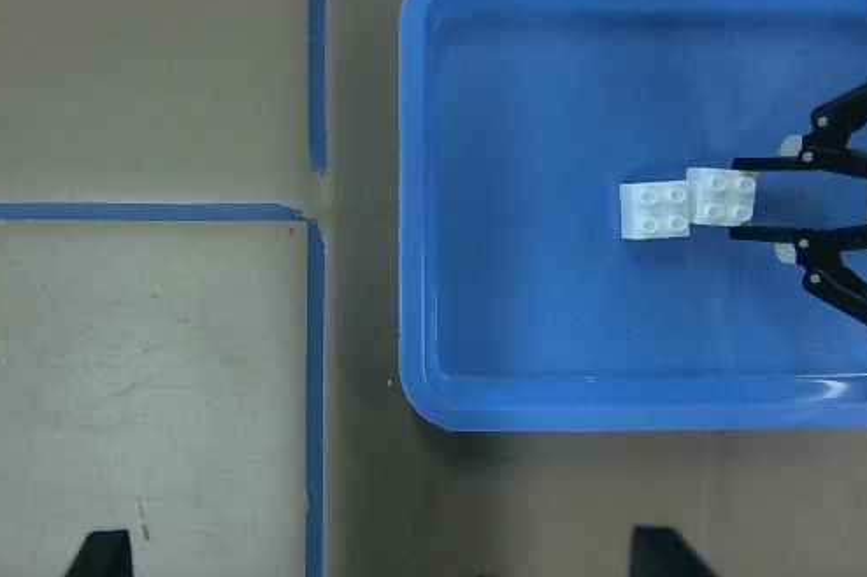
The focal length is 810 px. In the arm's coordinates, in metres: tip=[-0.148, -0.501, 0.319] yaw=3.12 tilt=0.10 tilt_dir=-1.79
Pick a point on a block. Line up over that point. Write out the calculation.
Block: pixel (655, 207)
Spot straight below the gripper: (337, 331)
Offset right in the picture ~ 0.181 m
Offset up in the picture ~ 0.070 m
Picture right, in the arm's axes = (cos(yaw), sin(yaw)) = (cos(3.12), sin(3.12)) = (-1.000, 0.022)
Picture up, in the arm's axes = (-sin(yaw), cos(yaw)) = (-0.022, -1.000)
Move = offset right * picture right + offset up * picture up = 0.181 * (-1.000, 0.022) + 0.070 * (-0.022, -1.000) = (-0.183, -0.066) m
Goal = tip + move = (-0.148, -0.501) + (-0.183, -0.066) = (-0.331, -0.567) m
Length of the move = sqrt((-0.183)**2 + (-0.066)**2) = 0.195 m
Lined up already (within 0.02 m)? 0.195 >= 0.02, so no
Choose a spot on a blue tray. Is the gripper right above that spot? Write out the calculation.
Blue tray: pixel (566, 76)
Spot straight below the gripper: (337, 331)
Offset right in the picture ~ 0.136 m
Offset up in the picture ~ 0.148 m
Picture right, in the arm's axes = (cos(yaw), sin(yaw)) = (cos(3.12), sin(3.12)) = (-1.000, 0.022)
Picture up, in the arm's axes = (-sin(yaw), cos(yaw)) = (-0.022, -1.000)
Move = offset right * picture right + offset up * picture up = 0.136 * (-1.000, 0.022) + 0.148 * (-0.022, -1.000) = (-0.139, -0.145) m
Goal = tip + move = (-0.148, -0.501) + (-0.139, -0.145) = (-0.287, -0.646) m
Length of the move = sqrt((-0.139)**2 + (-0.145)**2) = 0.201 m
Lined up (within 0.02 m)? 0.201 >= 0.02, so no
